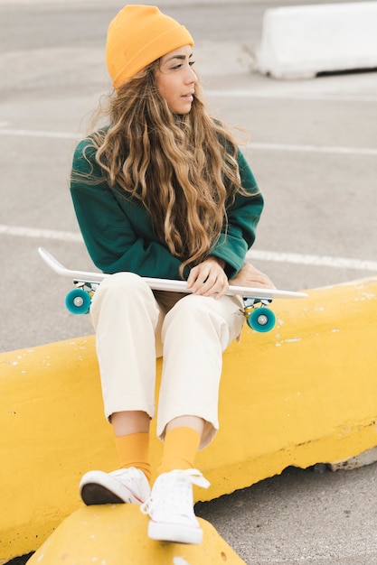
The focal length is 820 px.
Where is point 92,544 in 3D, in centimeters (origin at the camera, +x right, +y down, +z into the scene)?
(-25, 69, 215)

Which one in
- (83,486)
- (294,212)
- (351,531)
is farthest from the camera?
(294,212)

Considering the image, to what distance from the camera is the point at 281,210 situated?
20.4 ft

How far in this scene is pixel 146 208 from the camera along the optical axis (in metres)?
2.89

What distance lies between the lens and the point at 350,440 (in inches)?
122

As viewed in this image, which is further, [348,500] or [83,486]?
[348,500]

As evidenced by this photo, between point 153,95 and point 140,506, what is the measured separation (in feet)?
4.77

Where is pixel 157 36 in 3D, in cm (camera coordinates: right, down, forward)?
(-11, -86, 284)

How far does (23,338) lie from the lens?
14.2 feet

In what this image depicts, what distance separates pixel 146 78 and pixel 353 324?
3.88ft

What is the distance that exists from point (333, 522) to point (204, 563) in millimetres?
856

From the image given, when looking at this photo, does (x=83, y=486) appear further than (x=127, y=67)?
No

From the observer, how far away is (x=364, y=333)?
307 cm

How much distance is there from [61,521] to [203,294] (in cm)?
88

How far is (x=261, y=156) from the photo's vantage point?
24.7 ft

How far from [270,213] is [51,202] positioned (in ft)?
5.69

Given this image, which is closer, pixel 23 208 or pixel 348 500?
pixel 348 500

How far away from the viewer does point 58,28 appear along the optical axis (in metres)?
17.2

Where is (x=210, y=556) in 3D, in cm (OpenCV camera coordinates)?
(6, 74, 220)

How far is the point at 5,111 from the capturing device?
9.61 metres

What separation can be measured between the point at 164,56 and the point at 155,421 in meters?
1.28

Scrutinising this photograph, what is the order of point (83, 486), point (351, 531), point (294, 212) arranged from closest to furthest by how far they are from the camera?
point (83, 486), point (351, 531), point (294, 212)

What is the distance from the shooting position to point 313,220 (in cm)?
596
